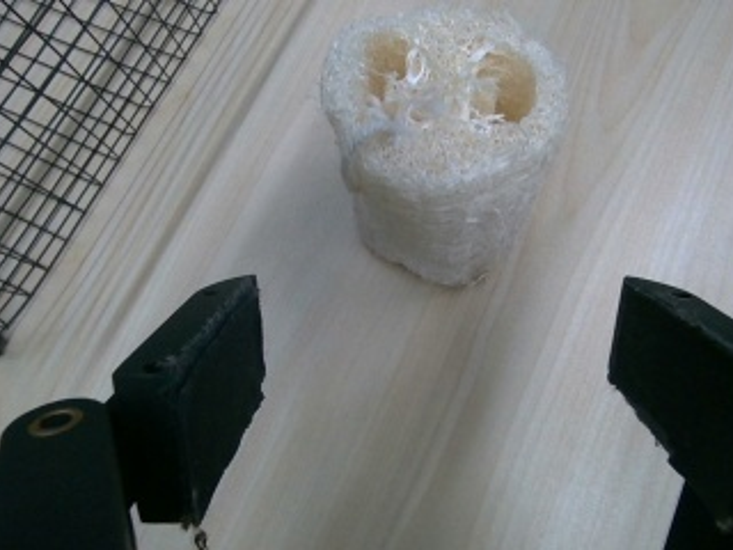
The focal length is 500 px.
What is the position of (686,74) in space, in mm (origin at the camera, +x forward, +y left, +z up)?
(199, -133, 84)

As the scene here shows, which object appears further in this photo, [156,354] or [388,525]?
[388,525]

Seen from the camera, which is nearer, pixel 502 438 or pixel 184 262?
pixel 502 438

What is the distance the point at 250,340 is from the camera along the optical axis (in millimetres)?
93

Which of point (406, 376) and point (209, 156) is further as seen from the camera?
point (209, 156)

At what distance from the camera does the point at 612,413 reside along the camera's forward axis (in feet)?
0.560

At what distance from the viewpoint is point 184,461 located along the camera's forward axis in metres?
0.069

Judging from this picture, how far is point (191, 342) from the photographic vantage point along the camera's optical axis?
75 millimetres

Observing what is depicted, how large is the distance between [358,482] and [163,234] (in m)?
0.121

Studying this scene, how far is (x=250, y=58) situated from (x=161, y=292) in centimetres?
10.7

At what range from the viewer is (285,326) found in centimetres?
18.9

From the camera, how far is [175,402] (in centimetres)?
6.7

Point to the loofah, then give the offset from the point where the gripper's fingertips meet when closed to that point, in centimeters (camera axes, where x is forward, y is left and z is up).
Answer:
(443, 138), offset (0.0, -0.2, 3.9)

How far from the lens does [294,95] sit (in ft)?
0.697

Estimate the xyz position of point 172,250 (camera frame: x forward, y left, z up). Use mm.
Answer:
(201, 76, 10)

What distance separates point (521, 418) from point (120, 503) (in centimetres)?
14.8

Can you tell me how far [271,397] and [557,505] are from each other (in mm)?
107

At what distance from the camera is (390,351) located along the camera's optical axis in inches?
7.23
